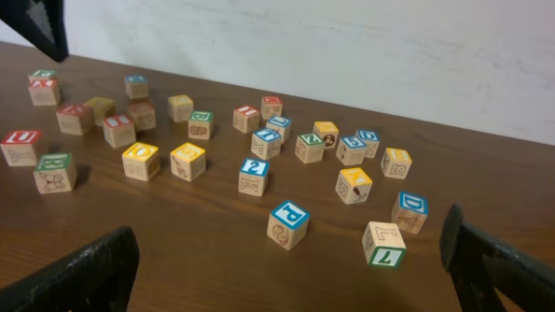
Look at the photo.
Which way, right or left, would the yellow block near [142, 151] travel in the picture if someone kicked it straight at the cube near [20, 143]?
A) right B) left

B)

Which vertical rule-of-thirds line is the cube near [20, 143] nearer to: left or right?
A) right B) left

B)

